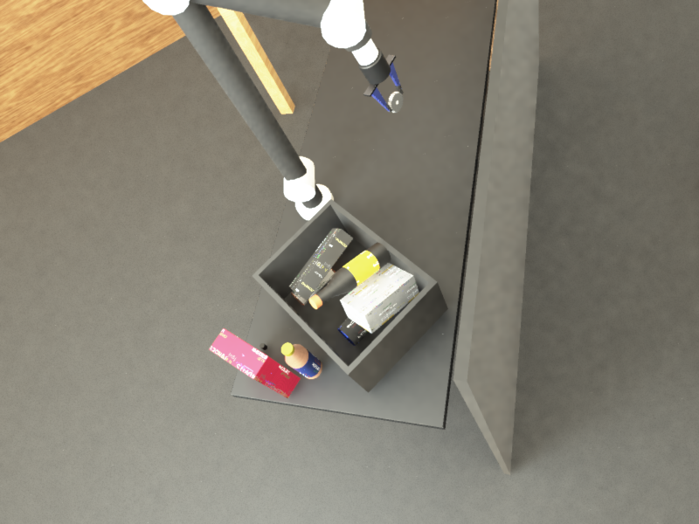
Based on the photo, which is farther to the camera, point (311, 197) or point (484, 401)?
point (311, 197)

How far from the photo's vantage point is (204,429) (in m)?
2.250

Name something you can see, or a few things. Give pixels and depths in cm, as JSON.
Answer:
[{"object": "bottle", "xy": [301, 360], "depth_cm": 131.3}, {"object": "gear", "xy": [396, 101], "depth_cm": 130.7}, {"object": "box", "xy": [321, 263], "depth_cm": 139.3}]

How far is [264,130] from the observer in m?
1.329

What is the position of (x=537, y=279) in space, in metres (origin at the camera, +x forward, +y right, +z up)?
(2.097, 0.745, -0.067)

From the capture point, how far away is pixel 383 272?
136.5cm

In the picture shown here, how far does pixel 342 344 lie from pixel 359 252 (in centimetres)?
27.9

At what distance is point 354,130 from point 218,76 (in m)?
0.675

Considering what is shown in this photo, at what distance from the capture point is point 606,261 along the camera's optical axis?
2.044 m

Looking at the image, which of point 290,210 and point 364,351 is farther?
point 290,210

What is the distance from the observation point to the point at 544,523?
1.721 metres

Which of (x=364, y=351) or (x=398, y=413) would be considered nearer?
(x=364, y=351)

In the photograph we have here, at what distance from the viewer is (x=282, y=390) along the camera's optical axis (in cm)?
137.4

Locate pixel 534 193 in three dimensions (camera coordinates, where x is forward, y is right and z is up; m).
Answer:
(2.272, 0.792, 0.294)

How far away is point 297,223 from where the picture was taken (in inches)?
65.83

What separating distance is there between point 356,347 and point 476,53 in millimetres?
1062

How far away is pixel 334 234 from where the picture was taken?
1.423 metres

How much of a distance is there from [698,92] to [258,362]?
86.10 inches
